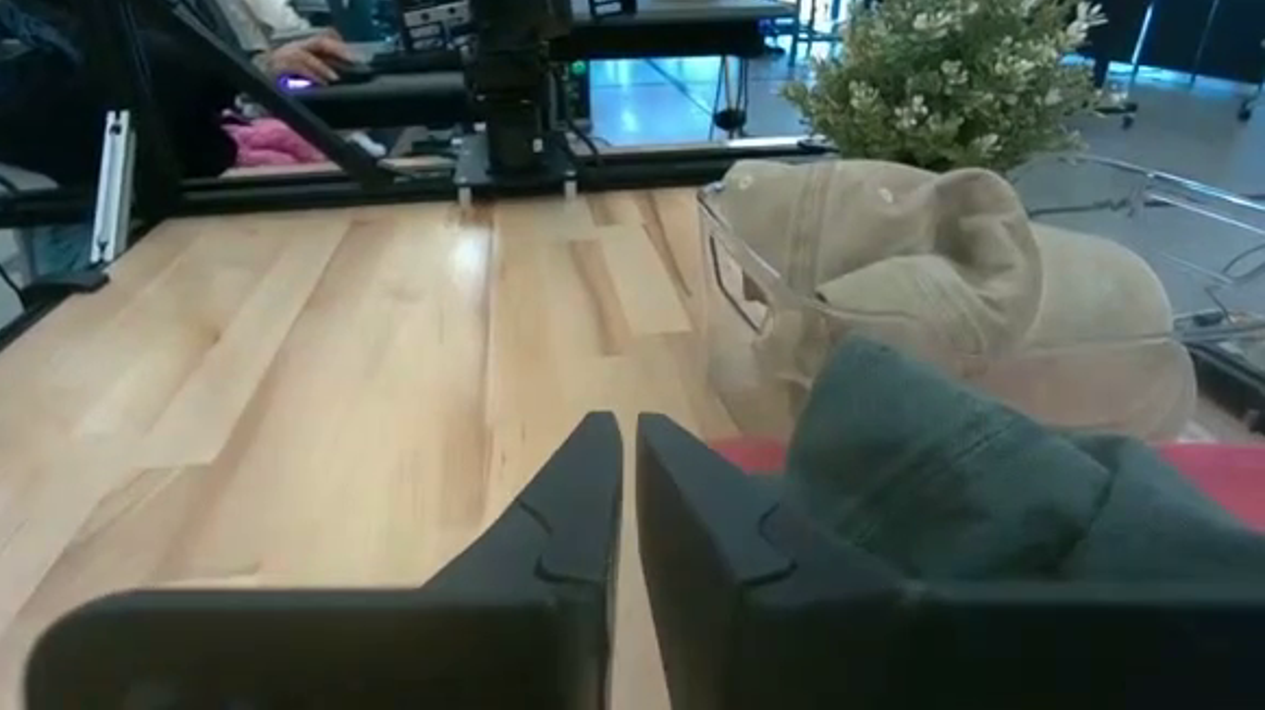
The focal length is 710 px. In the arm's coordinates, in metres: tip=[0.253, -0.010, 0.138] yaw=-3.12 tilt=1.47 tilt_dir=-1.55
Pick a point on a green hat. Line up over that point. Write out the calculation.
Green hat: at (961, 495)
Where the gripper would land: below the image
Offset right in the image ≈ 0.082 m
Offset up in the image ≈ 0.043 m
Image right, in the arm's axes = (cos(yaw), sin(yaw)) = (cos(-3.12), sin(-3.12)) = (-1.000, -0.022)
Image up, in the arm's axes = (-sin(yaw), cos(yaw)) = (0.022, -1.000)
Move = offset right * image right + offset up * image up = 0.082 * (-1.000, -0.022) + 0.043 * (0.022, -1.000) = (-0.081, -0.045) m
New position = tip + move = (0.253, -0.010) + (-0.081, -0.045) = (0.172, -0.055) m
Distance to move = sqrt((-0.081)^2 + (-0.045)^2) = 0.093 m
Lined up before moving (within 0.02 m)? 0.093 >= 0.02, so no
